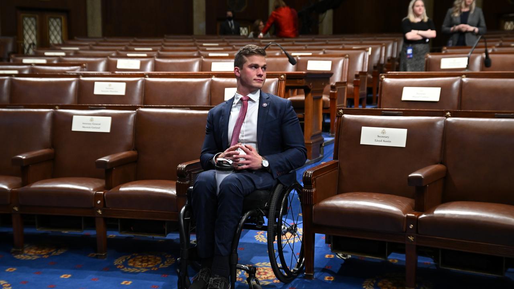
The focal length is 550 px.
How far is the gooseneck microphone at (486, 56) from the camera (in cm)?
401.6
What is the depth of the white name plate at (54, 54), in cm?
679.3
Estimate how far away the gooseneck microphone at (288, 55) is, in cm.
406.2
